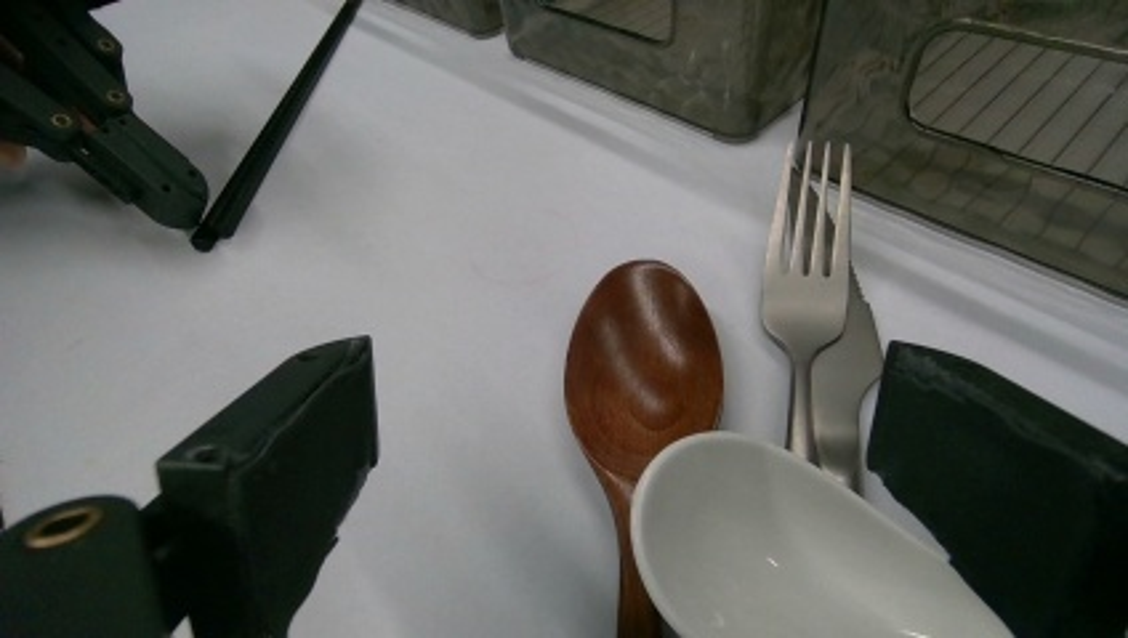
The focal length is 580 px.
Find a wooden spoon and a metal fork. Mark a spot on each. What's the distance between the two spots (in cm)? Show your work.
Wooden spoon: at (645, 378), depth ≈ 14.6 cm
Metal fork: at (804, 285), depth ≈ 16.7 cm
Gap in the image plane ≈ 5.5 cm
Depth gap = 16.7 − 14.6 = 2.1 cm
Distance = √(gap in the image plane² + depth gap²) = √(5.5² + 2.1²) = 5.9 cm
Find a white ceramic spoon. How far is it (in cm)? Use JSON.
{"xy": [772, 559], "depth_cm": 11.1}
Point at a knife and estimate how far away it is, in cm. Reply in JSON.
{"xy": [847, 365], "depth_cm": 15.2}
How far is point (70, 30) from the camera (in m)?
0.209
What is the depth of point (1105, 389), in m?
0.142
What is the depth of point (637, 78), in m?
0.240
